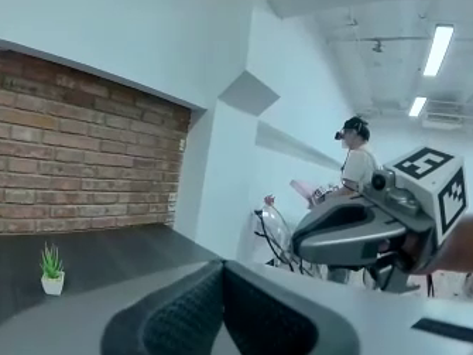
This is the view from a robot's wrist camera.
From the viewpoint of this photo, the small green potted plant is 432 mm away.
